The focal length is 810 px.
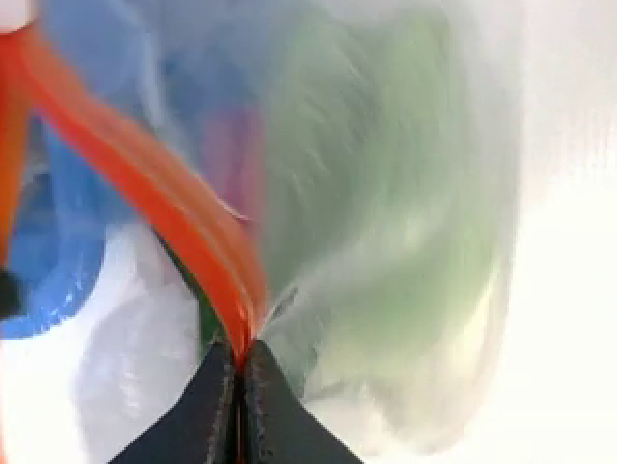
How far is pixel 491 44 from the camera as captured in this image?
39.3 cm

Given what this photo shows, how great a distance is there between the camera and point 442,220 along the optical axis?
39.7cm

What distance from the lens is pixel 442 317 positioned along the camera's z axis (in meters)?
0.41

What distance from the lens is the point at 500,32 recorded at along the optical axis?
0.39 meters

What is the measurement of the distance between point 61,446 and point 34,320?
18.3cm

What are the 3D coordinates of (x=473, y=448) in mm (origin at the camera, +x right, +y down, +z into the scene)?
(83, 106, 416)

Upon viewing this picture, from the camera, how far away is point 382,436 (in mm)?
422

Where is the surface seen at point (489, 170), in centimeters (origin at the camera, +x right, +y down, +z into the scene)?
(8.5, -3.1, 39.9)

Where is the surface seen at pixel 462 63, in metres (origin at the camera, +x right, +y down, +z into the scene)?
(0.071, -0.081, 0.396)

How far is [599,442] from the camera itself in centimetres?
40.2

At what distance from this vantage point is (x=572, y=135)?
0.39 metres

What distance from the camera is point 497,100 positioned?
0.40 meters

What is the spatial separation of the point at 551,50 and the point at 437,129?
6.1 cm

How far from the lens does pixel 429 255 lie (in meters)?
0.40
